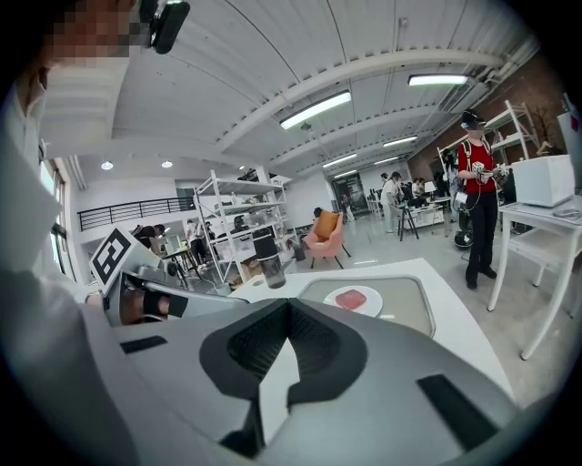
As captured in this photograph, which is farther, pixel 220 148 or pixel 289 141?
pixel 289 141

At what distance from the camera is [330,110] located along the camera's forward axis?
225.8 centimetres

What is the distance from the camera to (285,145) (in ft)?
11.099

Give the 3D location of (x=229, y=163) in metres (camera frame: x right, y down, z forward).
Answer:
(-1.449, -1.598, 2.967)

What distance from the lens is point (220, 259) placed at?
220.6 centimetres

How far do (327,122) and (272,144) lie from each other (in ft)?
4.801

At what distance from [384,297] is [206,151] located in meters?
3.298

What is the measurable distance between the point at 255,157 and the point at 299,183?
2.312 m

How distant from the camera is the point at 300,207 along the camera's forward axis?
5.627 meters

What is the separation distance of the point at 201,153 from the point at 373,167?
5715 mm

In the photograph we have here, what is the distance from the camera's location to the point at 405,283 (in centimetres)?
32.0

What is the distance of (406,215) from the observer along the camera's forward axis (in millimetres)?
2325

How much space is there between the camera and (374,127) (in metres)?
3.079

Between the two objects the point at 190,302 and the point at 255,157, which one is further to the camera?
the point at 255,157

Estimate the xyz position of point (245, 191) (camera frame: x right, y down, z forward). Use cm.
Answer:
(-99.7, -86.9, 298.5)

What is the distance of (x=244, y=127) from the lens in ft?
6.612

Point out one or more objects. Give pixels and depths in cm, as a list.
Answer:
- meat (351, 299): 34.1 cm

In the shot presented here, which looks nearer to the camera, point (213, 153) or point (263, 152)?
point (213, 153)
